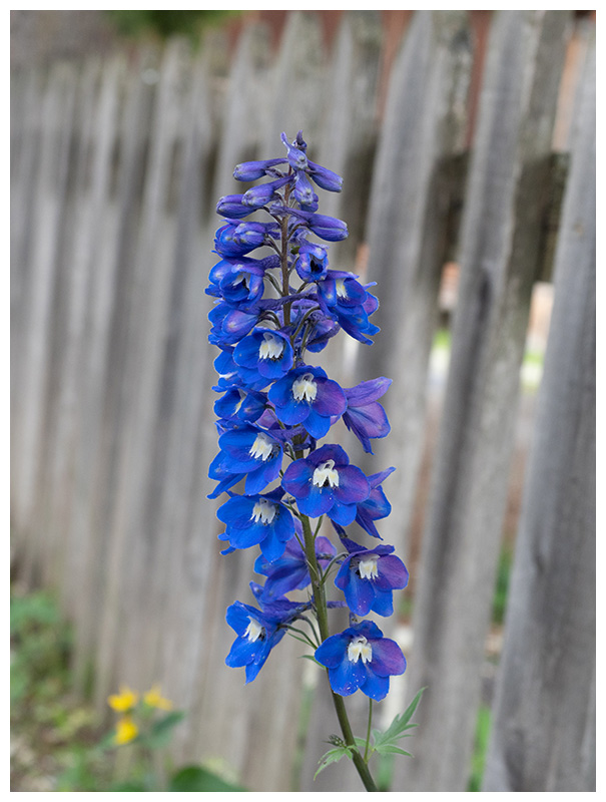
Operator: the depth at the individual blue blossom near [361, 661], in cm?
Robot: Roughly 59.4 centimeters.
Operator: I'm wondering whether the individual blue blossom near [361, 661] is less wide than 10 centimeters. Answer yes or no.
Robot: yes
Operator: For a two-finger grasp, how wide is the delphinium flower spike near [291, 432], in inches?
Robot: That'd be about 3.4 inches.
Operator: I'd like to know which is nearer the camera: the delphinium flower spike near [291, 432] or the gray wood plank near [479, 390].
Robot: Going with the delphinium flower spike.
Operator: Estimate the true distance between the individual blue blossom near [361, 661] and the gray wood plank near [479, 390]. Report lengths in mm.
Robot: Approximately 471 millimeters.
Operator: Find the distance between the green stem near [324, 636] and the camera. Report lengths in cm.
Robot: Close to 57.7 centimeters.
